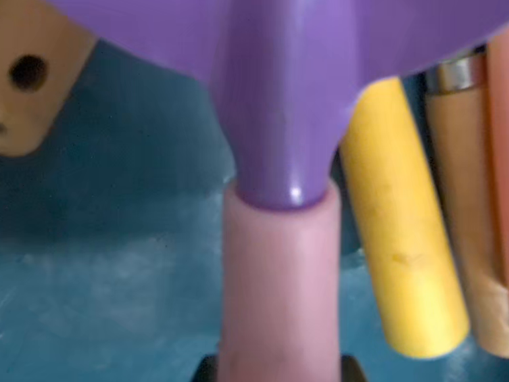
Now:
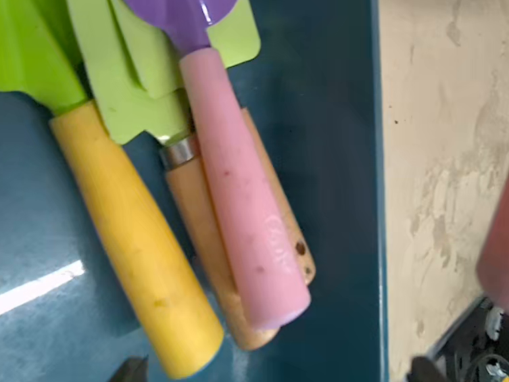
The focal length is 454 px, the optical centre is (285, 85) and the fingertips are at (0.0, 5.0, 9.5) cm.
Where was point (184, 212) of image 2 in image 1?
[443, 152]
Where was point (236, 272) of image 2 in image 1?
out of view
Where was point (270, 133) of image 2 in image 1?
out of view
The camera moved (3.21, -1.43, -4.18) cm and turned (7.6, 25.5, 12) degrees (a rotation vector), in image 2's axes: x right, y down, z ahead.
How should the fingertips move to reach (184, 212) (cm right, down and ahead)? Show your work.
Match in image 1: (443, 152)
Lens distortion: small
Without the rotation = (443, 152) rotated by (-7.6, -25.5, -12) degrees = (254, 197)
Parallax in x = 254 − 184 = 70 px
Pixels from centre = 254 − 285 = -31 px
Depth = (focal length × move right − pixels from centre × move ahead) ÷ parallax = (454 × 3.21 − (-31) × (-4.18)) ÷ 70 = (1457.34 − 129.58) ÷ 70 = 1327.76 ÷ 70 = 19.0 cm
Right of the camera ≈ -4.2 cm
Down from the camera ≈ 5.0 cm
From the fingertips = (right, down, depth) − fingertips = (-4.2, 5.0, 19.0) − (0.0, 5.0, 9.5) = (-4.2, 0.0, 9.5) cm
Between the fingers? no
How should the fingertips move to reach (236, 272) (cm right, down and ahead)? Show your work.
Match in image 1: out of view, so can't triangulate
Depth ≈ 17.1 cm
Right of the camera ≈ -1.9 cm
Down from the camera ≈ 6.6 cm
From the fingertips = (right, down, depth) − fingertips = (-1.9, 6.6, 17.1) − (0.0, 5.0, 9.5) = (-1.9, 1.6, 7.6) cm
Between the fingers? no
